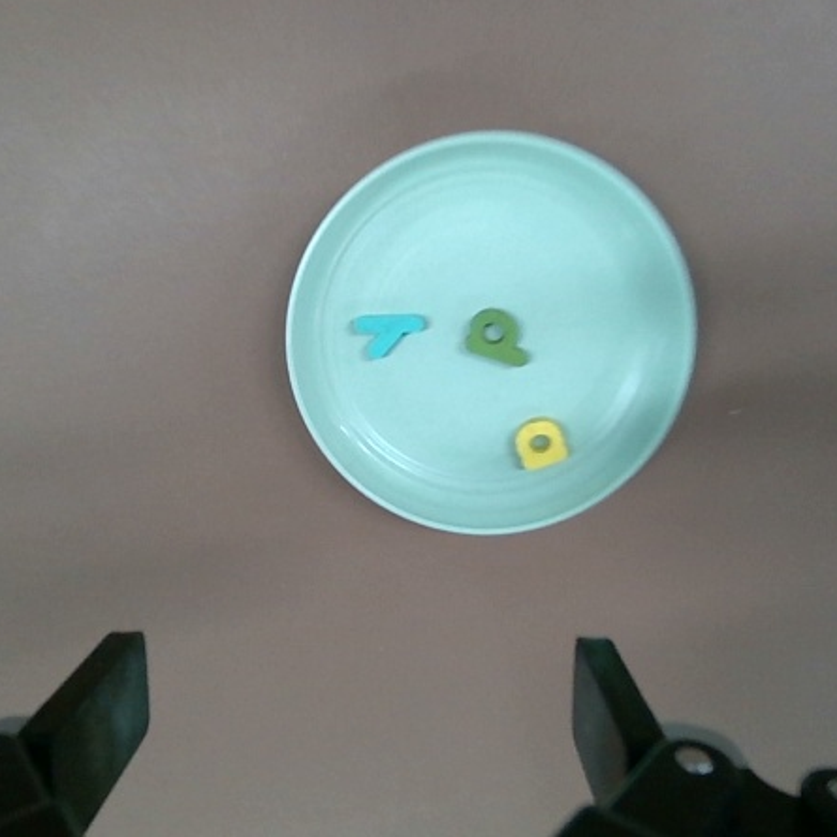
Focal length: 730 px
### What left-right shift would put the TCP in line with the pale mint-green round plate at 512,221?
right 6.1 cm

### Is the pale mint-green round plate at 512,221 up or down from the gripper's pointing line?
up

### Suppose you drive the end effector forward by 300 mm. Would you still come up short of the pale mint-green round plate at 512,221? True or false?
false

